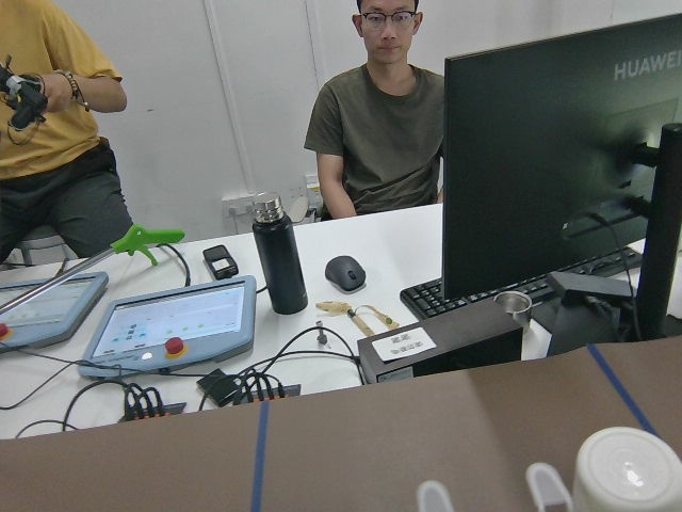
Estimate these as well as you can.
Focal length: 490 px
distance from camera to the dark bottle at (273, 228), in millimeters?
The dark bottle at (273, 228) sits about 838 millimeters away.
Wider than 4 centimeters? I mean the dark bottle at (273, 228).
yes
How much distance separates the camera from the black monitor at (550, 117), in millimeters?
About 569 millimeters from the camera.
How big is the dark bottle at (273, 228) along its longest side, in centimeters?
It comes to about 22.7 centimeters.
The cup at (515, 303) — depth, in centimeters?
79.8 centimeters from the camera.
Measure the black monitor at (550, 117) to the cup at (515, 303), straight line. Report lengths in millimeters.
Looks like 332 millimeters.
